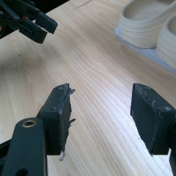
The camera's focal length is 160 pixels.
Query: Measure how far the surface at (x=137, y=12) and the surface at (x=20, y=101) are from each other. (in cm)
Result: 25.8
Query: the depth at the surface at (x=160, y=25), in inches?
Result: 8.9
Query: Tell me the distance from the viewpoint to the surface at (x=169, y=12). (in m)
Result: 0.222
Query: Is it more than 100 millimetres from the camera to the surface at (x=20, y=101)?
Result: yes
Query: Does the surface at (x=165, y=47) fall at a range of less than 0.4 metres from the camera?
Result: yes
